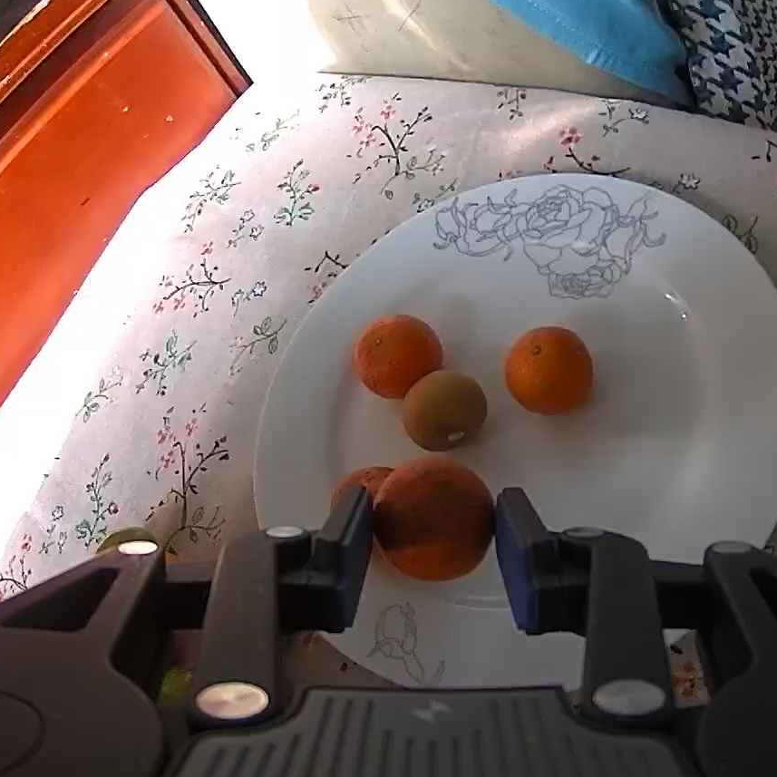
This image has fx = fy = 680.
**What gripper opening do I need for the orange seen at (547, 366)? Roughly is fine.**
3 centimetres.

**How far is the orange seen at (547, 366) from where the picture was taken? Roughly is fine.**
21 centimetres.

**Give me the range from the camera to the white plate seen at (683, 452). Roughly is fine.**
20 centimetres.

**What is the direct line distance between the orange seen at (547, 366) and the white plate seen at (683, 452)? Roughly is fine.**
5 centimetres.

